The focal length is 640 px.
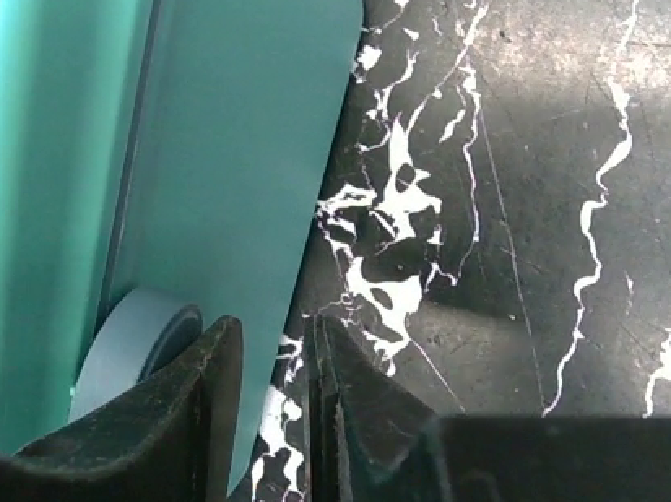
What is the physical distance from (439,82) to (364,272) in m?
0.07

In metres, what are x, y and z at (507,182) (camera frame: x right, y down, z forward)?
(0.054, -0.022, 0.206)

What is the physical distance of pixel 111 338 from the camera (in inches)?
4.65

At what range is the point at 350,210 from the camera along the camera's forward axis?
0.733 feet

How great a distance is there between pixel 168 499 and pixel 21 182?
0.06 m

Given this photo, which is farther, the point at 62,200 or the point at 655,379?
the point at 655,379

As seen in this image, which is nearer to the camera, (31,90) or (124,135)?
(31,90)

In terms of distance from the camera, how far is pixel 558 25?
192mm

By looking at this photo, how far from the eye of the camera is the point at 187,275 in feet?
0.51

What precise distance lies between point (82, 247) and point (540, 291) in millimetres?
148

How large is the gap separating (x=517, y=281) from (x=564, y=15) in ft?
0.27

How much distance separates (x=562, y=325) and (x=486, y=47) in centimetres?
9.1

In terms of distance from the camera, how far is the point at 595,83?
0.19 meters

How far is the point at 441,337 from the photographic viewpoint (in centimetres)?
22.2

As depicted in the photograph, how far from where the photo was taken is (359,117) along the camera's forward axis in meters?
0.22

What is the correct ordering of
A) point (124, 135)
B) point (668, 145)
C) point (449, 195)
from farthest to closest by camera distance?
point (449, 195) → point (668, 145) → point (124, 135)

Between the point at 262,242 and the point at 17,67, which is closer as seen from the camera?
the point at 17,67

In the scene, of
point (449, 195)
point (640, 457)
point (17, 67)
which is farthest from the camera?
point (449, 195)

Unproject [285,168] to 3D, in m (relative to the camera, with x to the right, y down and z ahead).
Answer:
(-0.015, -0.025, 0.190)

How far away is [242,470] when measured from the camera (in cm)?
24.5

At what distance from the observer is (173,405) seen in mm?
88

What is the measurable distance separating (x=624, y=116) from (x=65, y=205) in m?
0.16

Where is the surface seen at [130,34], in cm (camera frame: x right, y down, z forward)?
(-3.5, -3.7, 10.8)
